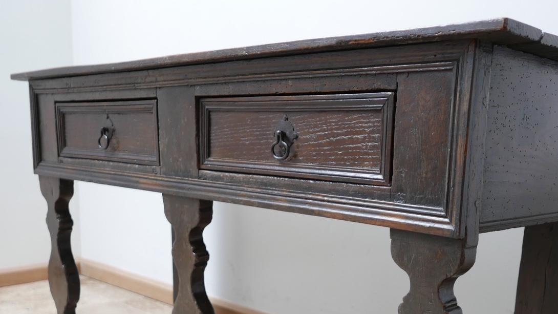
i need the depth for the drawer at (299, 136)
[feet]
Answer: 5.9 ft
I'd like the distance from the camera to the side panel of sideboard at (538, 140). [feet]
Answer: 5.7 ft
